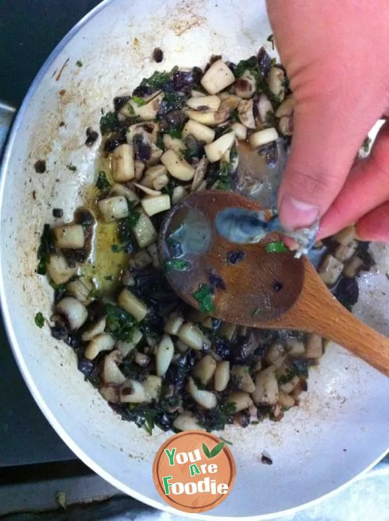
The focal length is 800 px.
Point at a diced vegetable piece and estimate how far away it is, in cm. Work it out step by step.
Position in the image: (123, 163)
Edges: (122, 182), (124, 143)
Span in the image = √((124 − 122)² + (182 − 143)²) = 39 px
Actual span ≈ 2.0 cm
Distance from the camera = focal length × actual span / span in the image = 800 × 2.0 / 39 = 41.0 cm
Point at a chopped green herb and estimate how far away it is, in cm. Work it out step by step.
Position in the image: (45, 249)
Edges: (41, 274), (48, 225)
Span in the image = √((48 − 41)² + (274 − 225)²) = 49 px
Actual span ≈ 2.4 cm
Distance from the camera = focal length × actual span / span in the image = 800 × 2.4 / 49 = 39.2 cm
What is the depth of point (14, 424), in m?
0.396
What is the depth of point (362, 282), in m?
0.462
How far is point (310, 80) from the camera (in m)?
0.304
